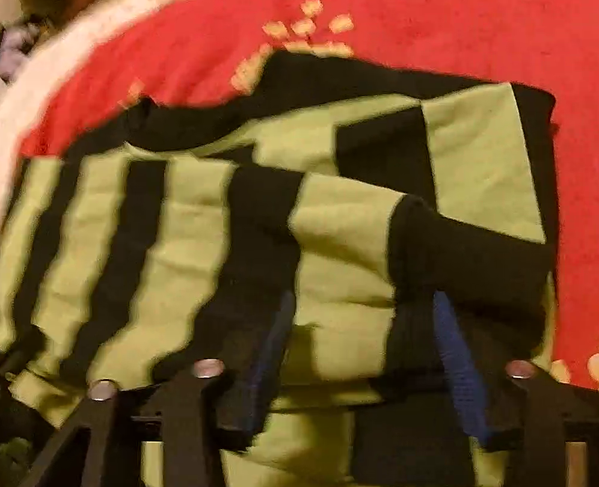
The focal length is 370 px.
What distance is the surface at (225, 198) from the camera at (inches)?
Along the camera's viewing axis, the surface at (225, 198) is 6.6 inches out.
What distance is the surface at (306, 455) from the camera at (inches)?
Along the camera's viewing axis, the surface at (306, 455) is 4.7 inches out.
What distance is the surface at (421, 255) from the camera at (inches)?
Along the camera's viewing axis, the surface at (421, 255) is 4.5 inches out.
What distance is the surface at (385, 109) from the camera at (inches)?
Along the camera's viewing axis, the surface at (385, 109) is 6.5 inches out.
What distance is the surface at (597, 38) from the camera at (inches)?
Along the camera's viewing axis, the surface at (597, 38) is 5.8 inches out.
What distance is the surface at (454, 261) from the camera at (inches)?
Along the camera's viewing axis, the surface at (454, 261) is 4.3 inches out.
